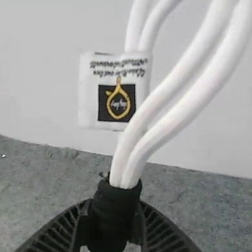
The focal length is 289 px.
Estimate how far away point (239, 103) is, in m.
0.371
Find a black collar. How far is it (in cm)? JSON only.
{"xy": [109, 227], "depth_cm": 11.9}
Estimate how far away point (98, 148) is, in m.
0.558
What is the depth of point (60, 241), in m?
0.097
